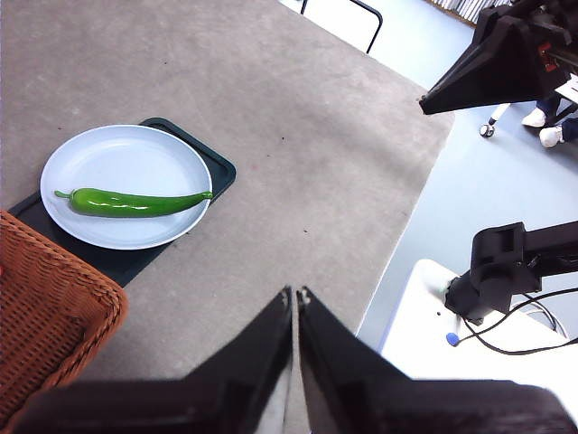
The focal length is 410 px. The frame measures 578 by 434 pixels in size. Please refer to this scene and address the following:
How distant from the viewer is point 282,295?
125 mm

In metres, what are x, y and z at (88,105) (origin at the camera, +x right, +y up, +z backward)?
(-0.312, 0.169, -0.621)

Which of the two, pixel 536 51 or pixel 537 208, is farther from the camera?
pixel 537 208

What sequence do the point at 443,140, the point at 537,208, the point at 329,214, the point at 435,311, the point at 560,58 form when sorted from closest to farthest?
the point at 560,58
the point at 435,311
the point at 329,214
the point at 443,140
the point at 537,208

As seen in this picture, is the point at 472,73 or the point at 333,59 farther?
the point at 333,59

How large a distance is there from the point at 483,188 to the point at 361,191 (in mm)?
1543

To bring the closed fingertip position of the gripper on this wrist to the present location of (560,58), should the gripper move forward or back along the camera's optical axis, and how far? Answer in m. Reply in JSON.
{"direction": "forward", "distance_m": 0.124}

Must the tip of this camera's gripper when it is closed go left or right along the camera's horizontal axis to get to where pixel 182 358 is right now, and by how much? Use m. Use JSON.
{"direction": "left", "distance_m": 0.124}

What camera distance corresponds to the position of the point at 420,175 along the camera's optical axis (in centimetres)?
73.9

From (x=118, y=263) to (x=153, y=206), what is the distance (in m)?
0.086

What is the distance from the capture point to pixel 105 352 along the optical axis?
0.435 m

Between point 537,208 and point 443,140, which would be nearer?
point 443,140

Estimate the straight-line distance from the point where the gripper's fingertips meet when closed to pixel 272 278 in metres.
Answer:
0.411

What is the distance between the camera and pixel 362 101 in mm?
822

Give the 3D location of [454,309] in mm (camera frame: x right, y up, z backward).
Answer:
(223, -130, -579)

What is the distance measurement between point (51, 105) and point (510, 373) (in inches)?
29.33

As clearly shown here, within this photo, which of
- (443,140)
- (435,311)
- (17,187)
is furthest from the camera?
(443,140)

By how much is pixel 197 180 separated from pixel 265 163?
0.389 feet

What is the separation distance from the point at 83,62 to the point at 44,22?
120mm

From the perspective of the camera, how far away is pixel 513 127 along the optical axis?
2.390 m

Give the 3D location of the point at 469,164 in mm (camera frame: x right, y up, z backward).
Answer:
(874, 270, -2077)

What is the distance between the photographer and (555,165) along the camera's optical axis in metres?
2.271

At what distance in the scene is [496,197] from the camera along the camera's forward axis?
6.486ft

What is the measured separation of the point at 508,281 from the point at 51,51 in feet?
2.474

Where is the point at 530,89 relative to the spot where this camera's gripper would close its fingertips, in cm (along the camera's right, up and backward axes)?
(15.4, 11.1, -13.8)

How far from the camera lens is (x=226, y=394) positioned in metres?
0.055

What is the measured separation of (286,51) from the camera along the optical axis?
84.8 centimetres
